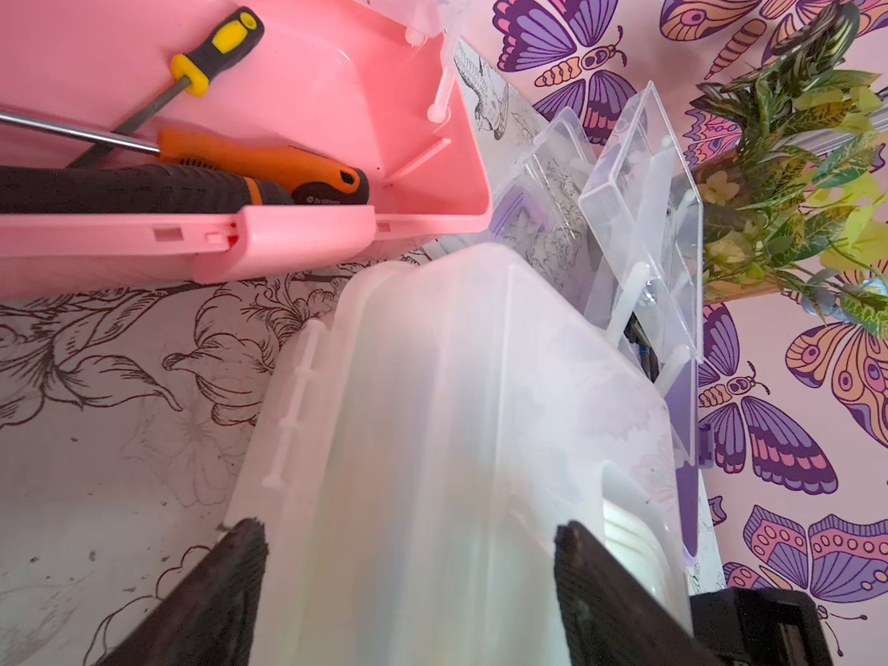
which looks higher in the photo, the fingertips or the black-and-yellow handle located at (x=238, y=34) The black-and-yellow handle located at (x=238, y=34).
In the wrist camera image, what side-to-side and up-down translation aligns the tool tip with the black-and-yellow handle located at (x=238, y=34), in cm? 8.7 cm left; 11.4 cm up.
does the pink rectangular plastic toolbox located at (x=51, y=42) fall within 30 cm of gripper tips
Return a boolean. True
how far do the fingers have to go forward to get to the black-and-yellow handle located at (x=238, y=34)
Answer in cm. 17.4 cm.
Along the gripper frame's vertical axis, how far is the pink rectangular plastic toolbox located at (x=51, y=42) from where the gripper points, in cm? 10.6 cm up.
